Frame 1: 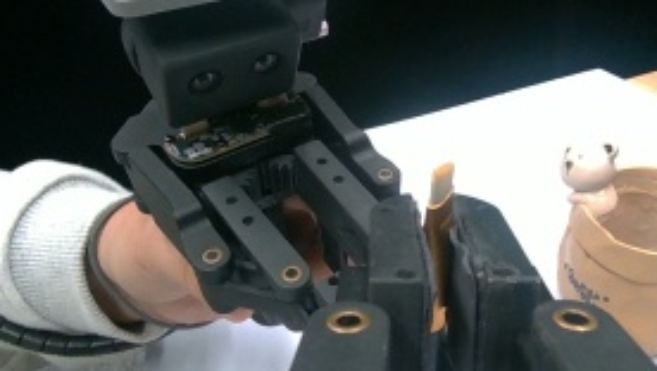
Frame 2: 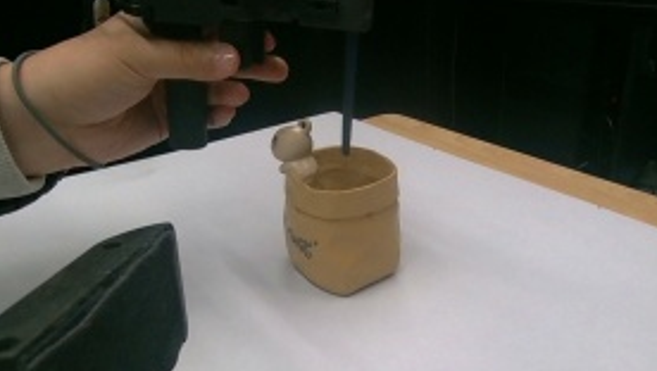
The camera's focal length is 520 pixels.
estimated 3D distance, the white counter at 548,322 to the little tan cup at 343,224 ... 0.137 m
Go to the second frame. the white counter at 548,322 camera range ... 0.297 m
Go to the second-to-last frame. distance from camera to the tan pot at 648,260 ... 0.217 m
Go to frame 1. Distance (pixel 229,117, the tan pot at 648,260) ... 0.189 m
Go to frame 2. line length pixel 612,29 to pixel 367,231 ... 1.438 m
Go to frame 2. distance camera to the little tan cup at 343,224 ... 0.316 m
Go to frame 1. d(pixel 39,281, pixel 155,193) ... 0.121 m
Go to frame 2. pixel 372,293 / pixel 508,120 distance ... 1.353 m
